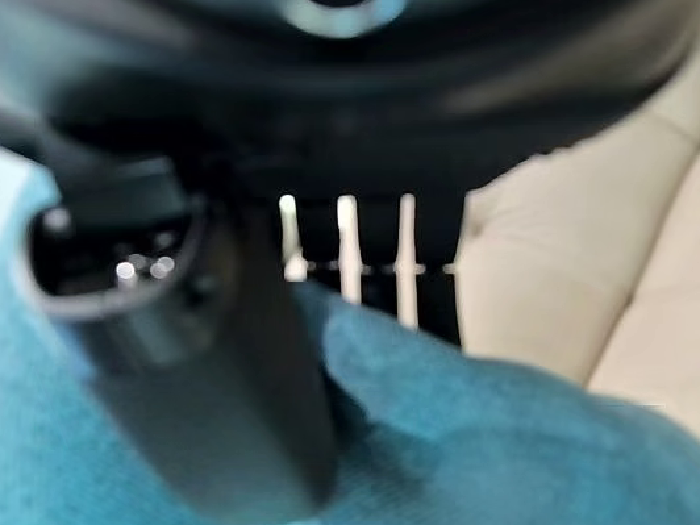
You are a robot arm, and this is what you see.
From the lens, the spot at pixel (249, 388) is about 7.1 centimetres away.
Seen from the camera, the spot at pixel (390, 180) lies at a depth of 7.1 centimetres.
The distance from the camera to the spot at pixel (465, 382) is 9.0 centimetres.
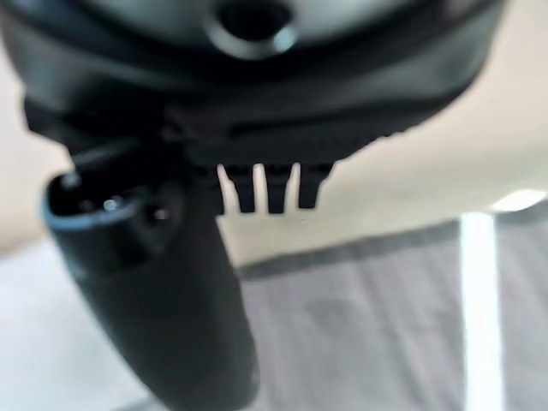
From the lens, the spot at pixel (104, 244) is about 6.1 centimetres away.
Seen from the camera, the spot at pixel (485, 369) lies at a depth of 50.4 centimetres.
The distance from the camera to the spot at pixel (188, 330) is 8.3 centimetres.
